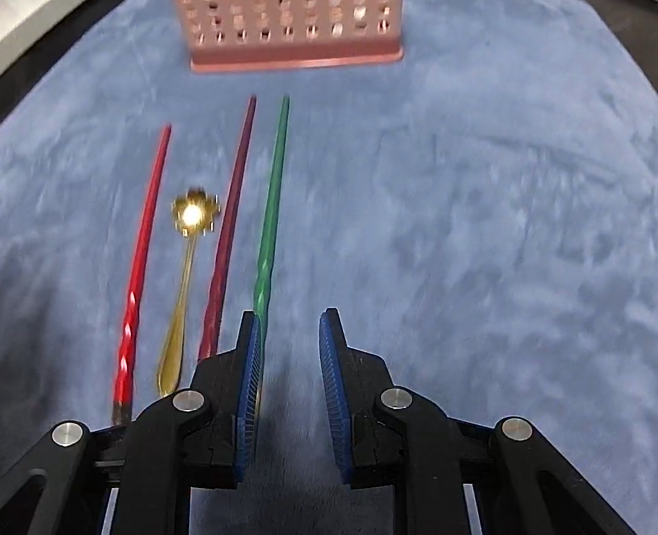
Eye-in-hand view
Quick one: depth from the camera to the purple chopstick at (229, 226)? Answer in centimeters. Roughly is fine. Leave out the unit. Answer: 22
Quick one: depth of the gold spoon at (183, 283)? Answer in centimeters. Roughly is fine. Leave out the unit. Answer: 21
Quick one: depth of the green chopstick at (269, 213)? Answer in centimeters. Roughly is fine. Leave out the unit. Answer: 22
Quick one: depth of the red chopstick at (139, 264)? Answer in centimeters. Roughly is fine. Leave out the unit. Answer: 21
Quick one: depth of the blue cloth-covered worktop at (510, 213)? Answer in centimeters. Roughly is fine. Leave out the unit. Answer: 22
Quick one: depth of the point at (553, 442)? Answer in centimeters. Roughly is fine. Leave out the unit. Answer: 15
